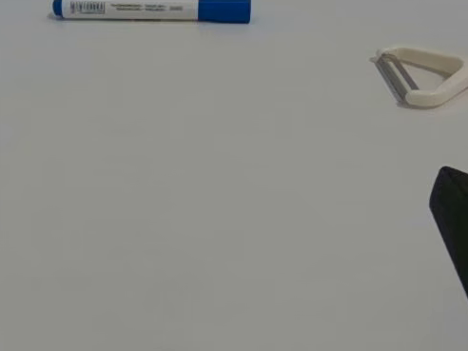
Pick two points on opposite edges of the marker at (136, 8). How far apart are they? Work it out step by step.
True size ≈ 14.7 cm
Endpoints: (52, 8), (250, 10)
Apparent size = √((250 − 52)² + (10 − 8)²) = 198 px
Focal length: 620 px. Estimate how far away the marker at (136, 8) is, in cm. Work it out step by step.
Distance = focal length × true size / apparent size = 620 × 14.7 / 198 = 46.0 cm
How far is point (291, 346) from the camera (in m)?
0.230
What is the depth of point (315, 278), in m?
0.255
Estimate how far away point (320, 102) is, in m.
0.364
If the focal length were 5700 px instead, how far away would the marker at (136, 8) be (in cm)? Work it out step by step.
Distance = focal length × true size / apparent size = 5700 × 14.7 / 198 = 423.2 cm
